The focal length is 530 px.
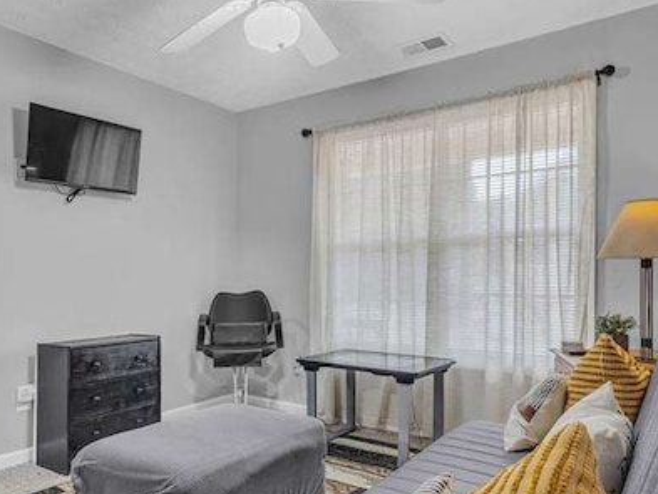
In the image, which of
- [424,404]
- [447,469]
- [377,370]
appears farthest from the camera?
[424,404]

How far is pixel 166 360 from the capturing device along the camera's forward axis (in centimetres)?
396

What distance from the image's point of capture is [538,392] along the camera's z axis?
2002mm

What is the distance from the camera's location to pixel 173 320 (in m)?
4.05

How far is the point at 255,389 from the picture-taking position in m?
4.44

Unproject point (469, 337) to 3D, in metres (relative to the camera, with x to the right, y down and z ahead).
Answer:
(0.91, 0.59, 3.41)

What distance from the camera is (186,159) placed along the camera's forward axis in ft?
13.9

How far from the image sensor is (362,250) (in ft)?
12.8

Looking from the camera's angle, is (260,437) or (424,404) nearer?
(260,437)

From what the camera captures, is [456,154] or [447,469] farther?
[456,154]

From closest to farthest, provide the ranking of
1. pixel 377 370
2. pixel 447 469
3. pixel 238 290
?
1. pixel 447 469
2. pixel 377 370
3. pixel 238 290

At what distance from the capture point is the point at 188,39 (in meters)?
2.61

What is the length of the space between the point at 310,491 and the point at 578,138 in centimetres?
241

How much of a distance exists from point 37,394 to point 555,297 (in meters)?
3.14

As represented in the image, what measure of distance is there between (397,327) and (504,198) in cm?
112

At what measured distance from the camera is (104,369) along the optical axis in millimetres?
3145

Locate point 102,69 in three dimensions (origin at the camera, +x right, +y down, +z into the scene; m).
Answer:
(-1.52, -1.19, 3.67)

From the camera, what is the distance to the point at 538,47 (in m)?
3.31

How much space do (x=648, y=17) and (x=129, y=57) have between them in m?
3.09

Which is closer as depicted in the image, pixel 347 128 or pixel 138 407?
pixel 138 407

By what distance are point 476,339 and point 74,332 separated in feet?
8.50

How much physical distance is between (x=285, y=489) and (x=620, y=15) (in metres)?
3.03

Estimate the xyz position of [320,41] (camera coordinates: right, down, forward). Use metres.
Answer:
(-0.04, -0.98, 2.62)
